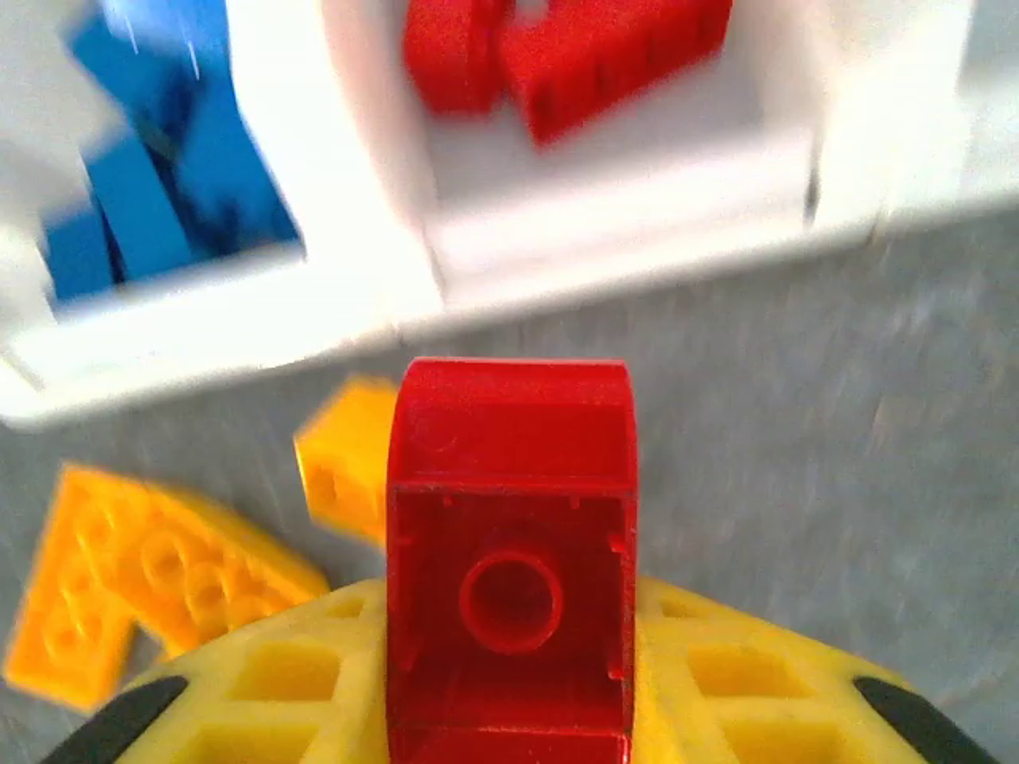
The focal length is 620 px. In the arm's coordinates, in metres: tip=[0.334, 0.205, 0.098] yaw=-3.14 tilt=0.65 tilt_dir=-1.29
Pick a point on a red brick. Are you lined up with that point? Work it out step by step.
Red brick: pixel (515, 559)
Where the gripper would land if lowered vertically: (518, 610)
Error right in the image ~ 0.003 m
Error up in the image ~ 0.010 m
Image right, in the arm's axes = (cos(yaw), sin(yaw)) = (cos(-3.14), sin(-3.14)) = (-1.000, -0.002)
Image up, in the arm's axes = (-sin(yaw), cos(yaw)) = (0.002, -1.000)
Move = error right * image right + error up * image up = 0.003 * (-1.000, -0.002) + 0.010 * (0.002, -1.000) = (-0.003, -0.010) m
Goal = tip + move = (0.334, 0.205) + (-0.003, -0.010) = (0.331, 0.195) m
Distance to move = sqrt((-0.003)**2 + (-0.010)**2) = 0.010 m
Lined up (within 0.02 m)? 0.010 < 0.02, so yes
